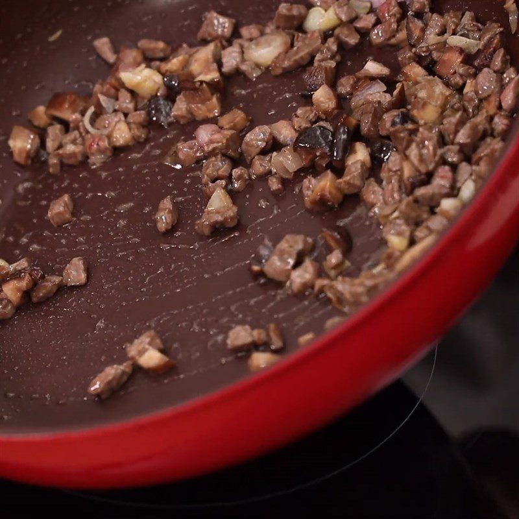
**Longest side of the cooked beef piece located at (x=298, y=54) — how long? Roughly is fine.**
2cm

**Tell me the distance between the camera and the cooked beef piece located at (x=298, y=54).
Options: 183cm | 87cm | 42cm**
42cm

